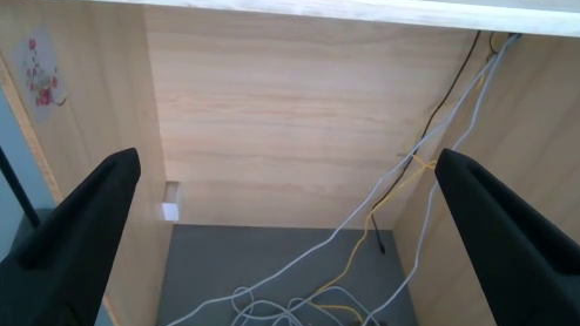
Checking: how far is the surface at (277, 171) from my camera right now?
Options: 1152 mm | 1830 mm | 725 mm | 457 mm
Answer: 1152 mm
What's farther from the viewpoint: the surface at (79, 42) or the surface at (417, 0)?
Options: the surface at (417, 0) | the surface at (79, 42)
Answer: the surface at (79, 42)
How far away from the viewer does the surface at (271, 108) sit?
Options: 3226 mm | 994 mm | 552 mm | 1791 mm
Answer: 994 mm
the surface at (168, 184) further than 2000 mm from cam
Options: No | Yes
Answer: No
Quick one: how much further out is the surface at (519, 72) than the surface at (47, 55)?
Options: 474 mm | 959 mm
Answer: 474 mm
